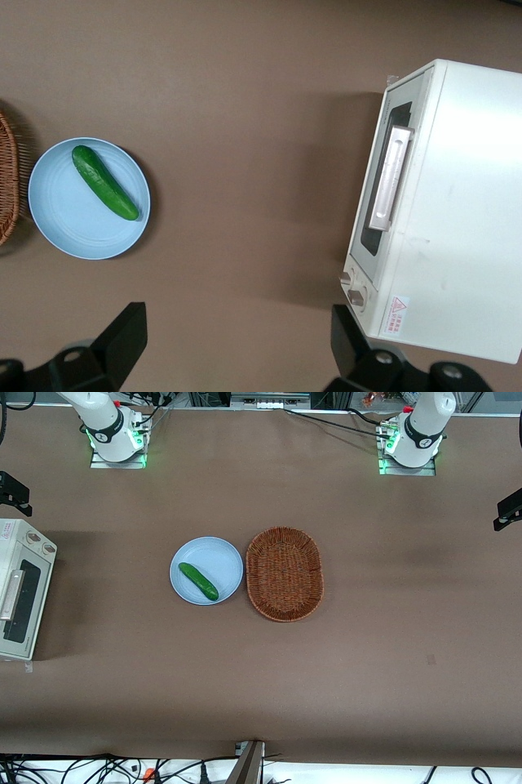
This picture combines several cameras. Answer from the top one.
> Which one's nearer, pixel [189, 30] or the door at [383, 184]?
the door at [383, 184]
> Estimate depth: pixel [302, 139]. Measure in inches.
about 22.8 inches
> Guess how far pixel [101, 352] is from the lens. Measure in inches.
about 4.1 inches
